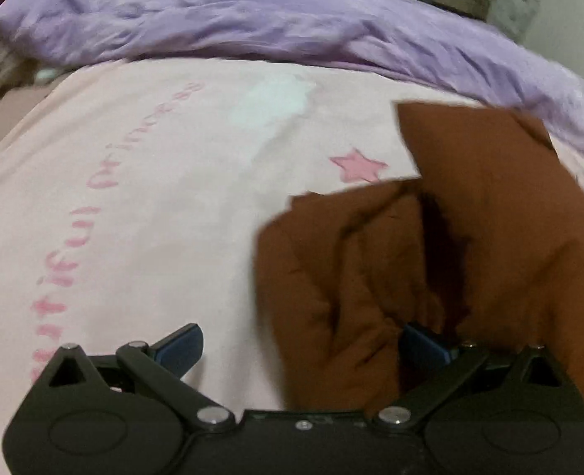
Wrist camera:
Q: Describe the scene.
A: A black gripper with blue pads is at the bottom of the view, close to a crumpled brown cloth. The cloth lies on a pale sheet printed with pink lettering and a pink star. A purple fabric runs along the far edge.
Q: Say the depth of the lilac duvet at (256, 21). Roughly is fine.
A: approximately 41 cm
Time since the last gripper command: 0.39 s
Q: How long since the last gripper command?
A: It has been 0.39 s since the last gripper command.
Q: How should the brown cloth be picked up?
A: Pinch a raised fold of the cloth gently between the fingers, without catching the sheet below.
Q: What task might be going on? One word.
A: Folding
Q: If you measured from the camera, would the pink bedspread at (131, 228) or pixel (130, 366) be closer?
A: pixel (130, 366)
